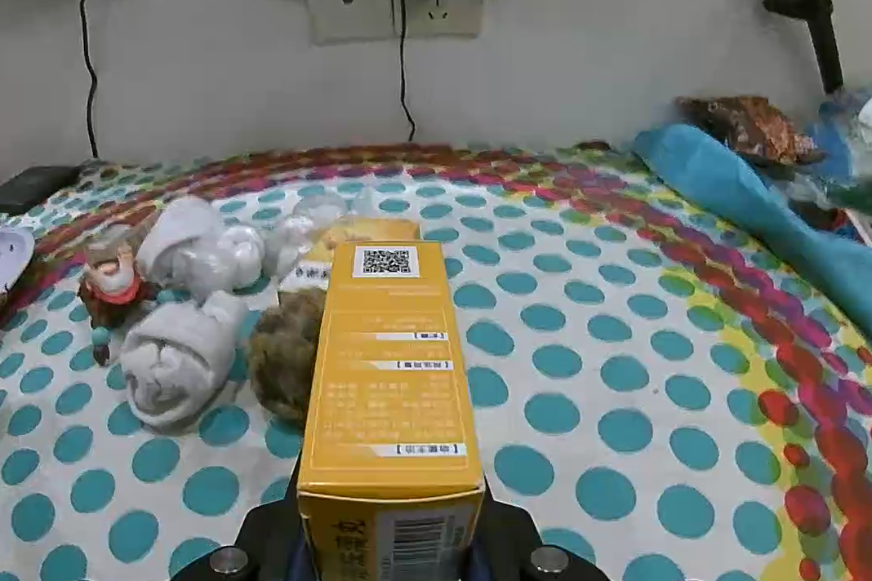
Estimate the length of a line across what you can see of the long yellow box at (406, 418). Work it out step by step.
True size ~ 3.0 cm
Endpoints: (304, 435), (472, 408)
Size in the image = sqrt((472 - 304)**2 + (435 - 408)**2) = 170 px
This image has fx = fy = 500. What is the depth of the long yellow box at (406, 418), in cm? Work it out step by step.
Depth = focal length * true size / size in the image = 500 * 3.0 / 170 = 8.8 cm
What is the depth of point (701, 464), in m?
0.176
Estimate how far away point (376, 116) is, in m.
0.493
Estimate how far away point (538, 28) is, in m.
0.410
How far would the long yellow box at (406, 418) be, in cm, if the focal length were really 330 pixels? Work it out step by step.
Depth = focal length * true size / size in the image = 330 * 3.0 / 170 = 5.8 cm
